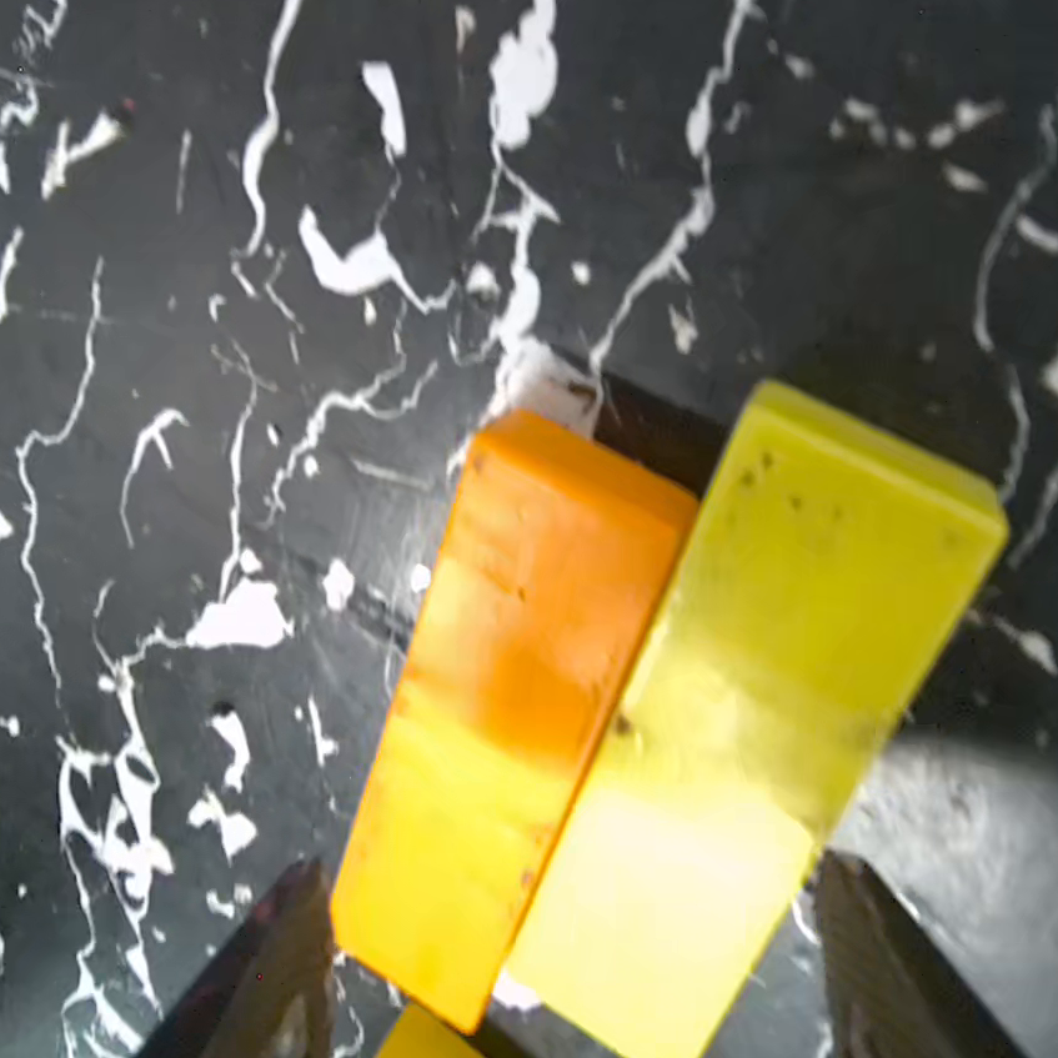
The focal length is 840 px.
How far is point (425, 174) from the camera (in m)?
0.112
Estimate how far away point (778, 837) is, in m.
0.100
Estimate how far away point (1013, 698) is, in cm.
10.2
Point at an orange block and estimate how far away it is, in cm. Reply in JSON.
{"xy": [570, 530], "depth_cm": 9.9}
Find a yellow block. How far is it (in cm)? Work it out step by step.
Pixel: (845, 541)
Opposite edges: (633, 673), (849, 796)
Span in pixels = √((849 - 633)² + (796 - 673)²) = 249 px
Real span ≈ 2.8 cm
Depth = focal length × real span / span in pixels = 840 × 2.8 / 249 = 9.4 cm
